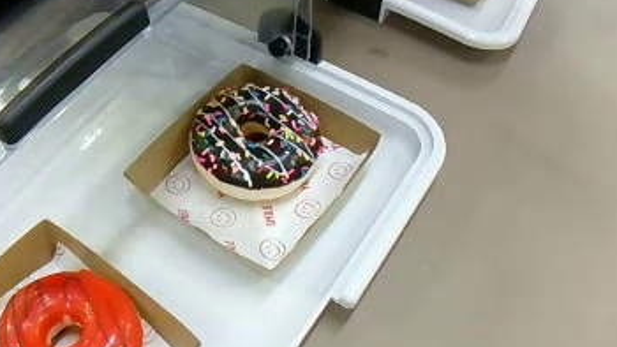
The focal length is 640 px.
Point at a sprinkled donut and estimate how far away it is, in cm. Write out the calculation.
Location: (256, 143)
Edges: (210, 101), (301, 184)
Apparent size = sqrt((301 - 210)^2 + (184 - 101)^2) = 123 px
Physical size: about 9.1 cm
Distance = focal length * physical size / apparent size = 640 * 9.1 / 123 = 47.3 cm
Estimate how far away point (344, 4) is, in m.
0.577
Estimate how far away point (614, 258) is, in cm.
44.1
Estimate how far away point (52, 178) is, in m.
0.474
